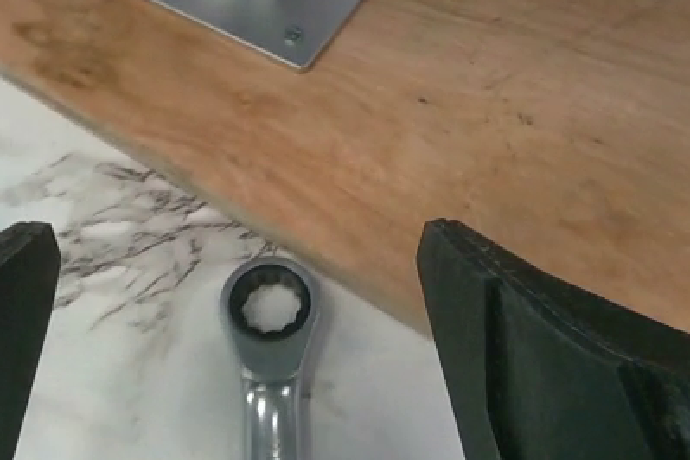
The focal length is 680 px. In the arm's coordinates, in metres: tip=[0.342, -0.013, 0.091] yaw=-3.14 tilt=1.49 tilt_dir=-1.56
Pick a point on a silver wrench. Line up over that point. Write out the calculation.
Silver wrench: at (272, 355)
Where the gripper would land: (266, 349)
Error right in the picture ≈ 0.002 m
Error up in the picture ≈ -0.002 m
Picture right, in the arm's axes = (cos(yaw), sin(yaw)) = (cos(-3.14), sin(-3.14)) = (-1.000, -0.002)
Picture up, in the arm's axes = (-sin(yaw), cos(yaw)) = (0.002, -1.000)
Move = error right * picture right + error up * picture up = 0.002 * (-1.000, -0.002) + (-0.002) * (0.002, -1.000) = (-0.002, 0.002) m
New position = tip + move = (0.342, -0.013) + (-0.002, 0.002) = (0.340, -0.011) m
Distance to move = sqrt((-0.002)^2 + 0.002^2) = 0.003 m
Already lined up (within 0.02 m)? 0.003 < 0.02, so yes
